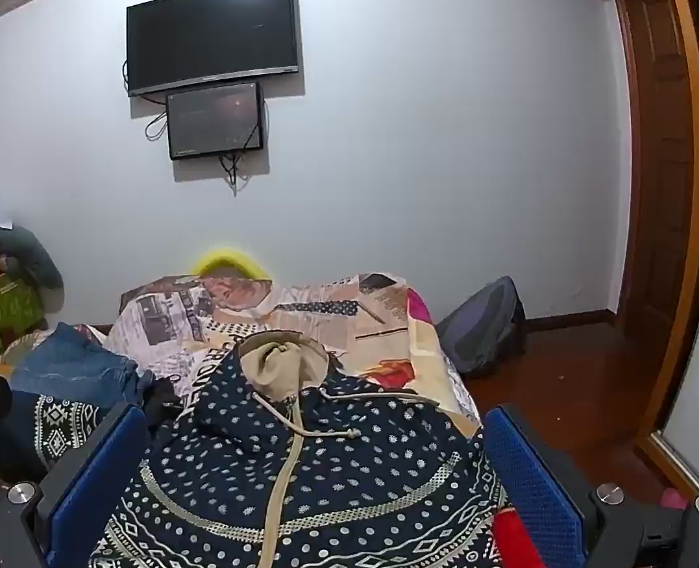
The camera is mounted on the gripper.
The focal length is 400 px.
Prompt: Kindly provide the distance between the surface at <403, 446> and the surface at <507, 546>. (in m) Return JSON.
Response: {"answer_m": 0.19}

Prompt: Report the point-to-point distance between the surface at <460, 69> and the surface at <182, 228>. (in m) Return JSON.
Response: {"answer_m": 1.44}

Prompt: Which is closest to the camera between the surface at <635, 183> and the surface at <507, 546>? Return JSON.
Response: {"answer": "surface at <507, 546>"}

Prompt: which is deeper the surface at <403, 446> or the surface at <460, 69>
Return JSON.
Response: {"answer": "surface at <460, 69>"}

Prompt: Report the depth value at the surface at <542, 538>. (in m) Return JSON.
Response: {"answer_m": 0.08}

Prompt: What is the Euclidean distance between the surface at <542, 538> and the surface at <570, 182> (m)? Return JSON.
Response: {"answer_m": 2.14}

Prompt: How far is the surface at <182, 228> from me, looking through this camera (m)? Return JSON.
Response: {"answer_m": 1.64}

